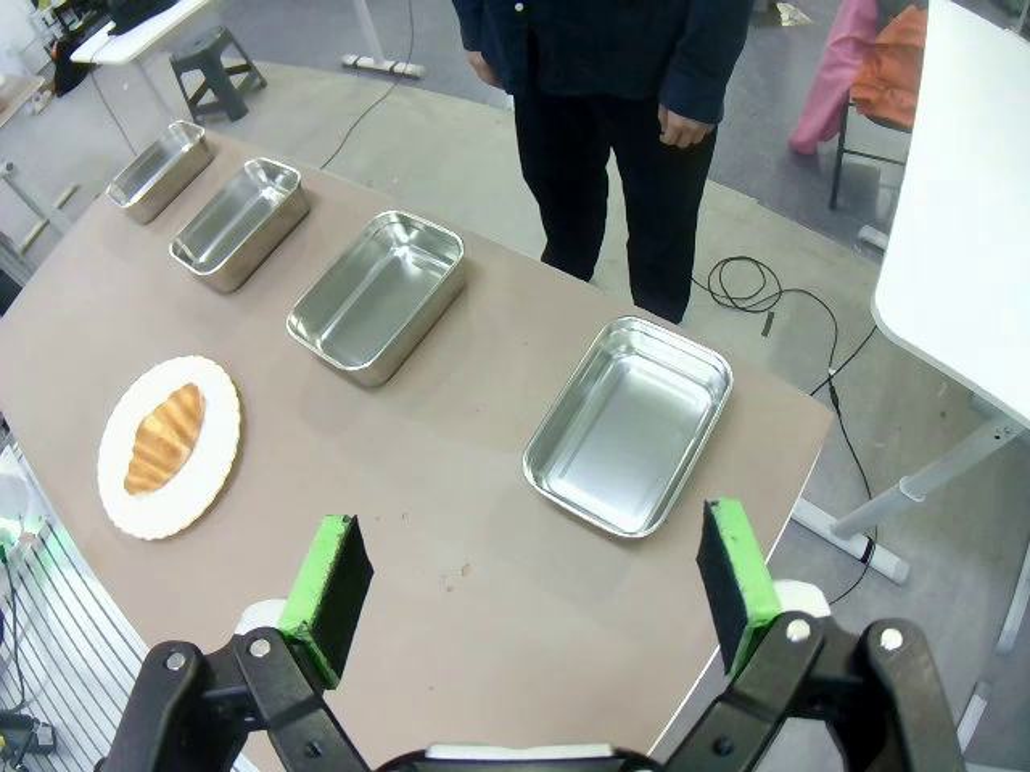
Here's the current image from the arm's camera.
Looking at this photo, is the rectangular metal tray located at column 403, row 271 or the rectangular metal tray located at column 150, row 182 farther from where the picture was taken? the rectangular metal tray located at column 150, row 182
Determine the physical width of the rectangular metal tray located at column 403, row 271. around 18.9 cm
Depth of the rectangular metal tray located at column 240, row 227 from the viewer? around 71.9 cm
